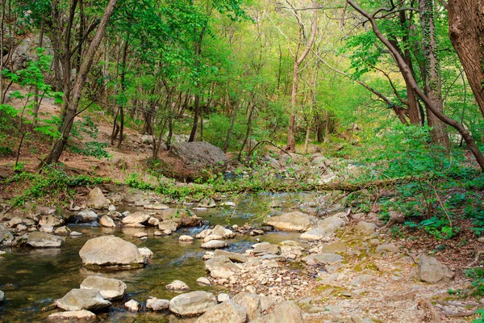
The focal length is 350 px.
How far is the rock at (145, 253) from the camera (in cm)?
788.5
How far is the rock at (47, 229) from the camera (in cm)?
900.8
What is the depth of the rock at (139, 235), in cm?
927.3
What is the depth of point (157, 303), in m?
5.49
